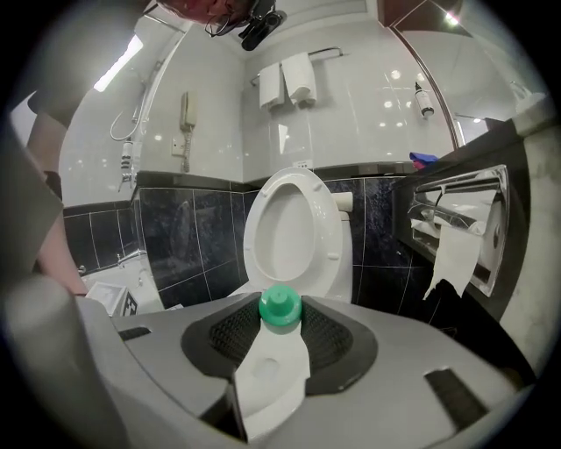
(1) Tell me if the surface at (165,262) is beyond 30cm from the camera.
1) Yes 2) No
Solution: 1
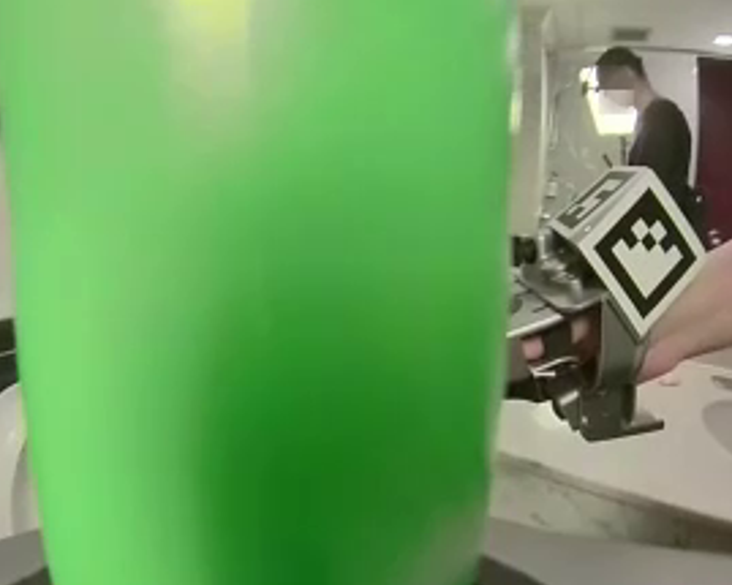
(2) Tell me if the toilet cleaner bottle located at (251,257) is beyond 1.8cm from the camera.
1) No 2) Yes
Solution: 2
